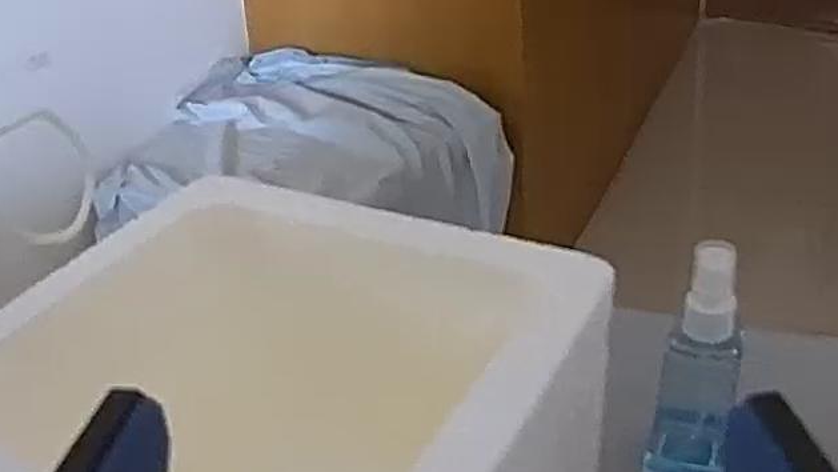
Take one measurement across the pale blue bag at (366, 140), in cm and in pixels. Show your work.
True span: about 64.4 cm
Endpoints: (137, 144), (506, 138)
Apparent span = sqrt((506 - 137)^2 + (144 - 138)^2) = 369 px
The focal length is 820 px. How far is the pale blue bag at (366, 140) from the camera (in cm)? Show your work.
Distance = focal length * true span / apparent span = 820 * 64.4 / 369 = 143.1 cm
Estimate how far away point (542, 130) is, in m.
1.57
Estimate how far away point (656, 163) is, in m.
2.34
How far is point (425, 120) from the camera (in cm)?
134.3
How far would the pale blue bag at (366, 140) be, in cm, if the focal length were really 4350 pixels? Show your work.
Distance = focal length * true span / apparent span = 4350 * 64.4 / 369 = 759.2 cm
